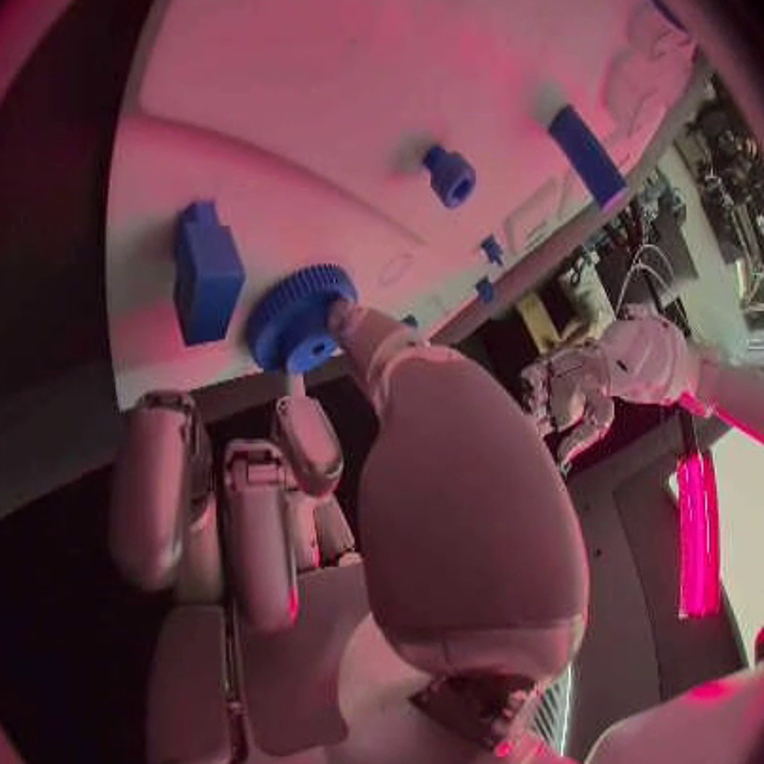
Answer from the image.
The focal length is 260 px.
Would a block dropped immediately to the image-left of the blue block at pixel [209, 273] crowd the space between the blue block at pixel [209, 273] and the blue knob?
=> no
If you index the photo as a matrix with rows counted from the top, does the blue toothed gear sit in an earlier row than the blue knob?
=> no
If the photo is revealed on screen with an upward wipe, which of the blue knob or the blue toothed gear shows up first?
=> the blue toothed gear
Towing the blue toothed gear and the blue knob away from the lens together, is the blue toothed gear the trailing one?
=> no
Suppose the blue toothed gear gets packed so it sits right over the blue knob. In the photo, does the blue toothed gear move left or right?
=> right
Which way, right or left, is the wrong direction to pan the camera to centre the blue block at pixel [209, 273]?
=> right
